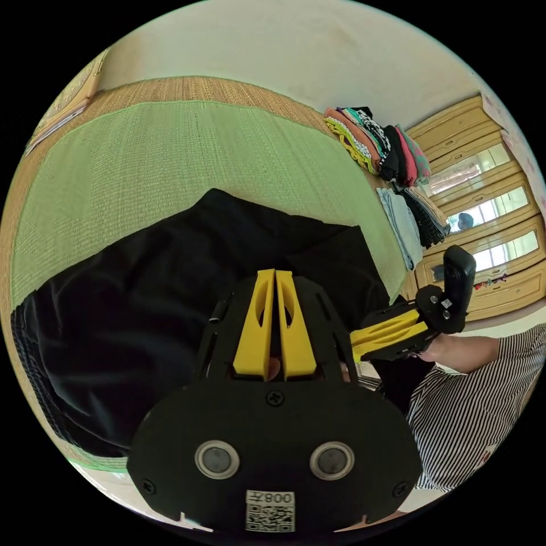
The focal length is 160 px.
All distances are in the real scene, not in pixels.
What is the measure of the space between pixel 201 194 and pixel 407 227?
47.12 inches

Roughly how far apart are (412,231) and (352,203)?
0.748 m

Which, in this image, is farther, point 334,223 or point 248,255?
point 334,223

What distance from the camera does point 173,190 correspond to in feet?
0.835

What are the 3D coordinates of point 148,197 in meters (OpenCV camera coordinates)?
(-0.245, -0.158, 0.227)

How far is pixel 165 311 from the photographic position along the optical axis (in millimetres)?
199

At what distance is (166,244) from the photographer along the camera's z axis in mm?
216

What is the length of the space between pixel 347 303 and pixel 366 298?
0.304 ft

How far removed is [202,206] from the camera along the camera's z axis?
0.256 m

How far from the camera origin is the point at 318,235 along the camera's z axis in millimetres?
377

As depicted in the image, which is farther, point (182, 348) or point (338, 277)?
point (338, 277)

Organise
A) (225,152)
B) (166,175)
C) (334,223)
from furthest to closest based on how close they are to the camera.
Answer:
1. (334,223)
2. (225,152)
3. (166,175)

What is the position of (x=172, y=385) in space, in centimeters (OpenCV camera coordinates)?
(-14.7, 15.3, 17.0)

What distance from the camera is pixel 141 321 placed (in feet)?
0.581

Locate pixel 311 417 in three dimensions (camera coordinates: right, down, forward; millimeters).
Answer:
(13, 47, 41)

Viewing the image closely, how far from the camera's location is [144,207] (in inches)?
8.77

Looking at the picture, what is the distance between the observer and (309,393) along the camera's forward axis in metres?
0.048

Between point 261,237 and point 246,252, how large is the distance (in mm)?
47

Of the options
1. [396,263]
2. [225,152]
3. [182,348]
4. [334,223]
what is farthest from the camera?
[396,263]

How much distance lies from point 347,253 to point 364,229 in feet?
0.838

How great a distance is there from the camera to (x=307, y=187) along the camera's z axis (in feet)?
1.449

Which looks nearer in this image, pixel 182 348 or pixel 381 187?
pixel 182 348

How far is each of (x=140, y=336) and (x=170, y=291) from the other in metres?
0.082
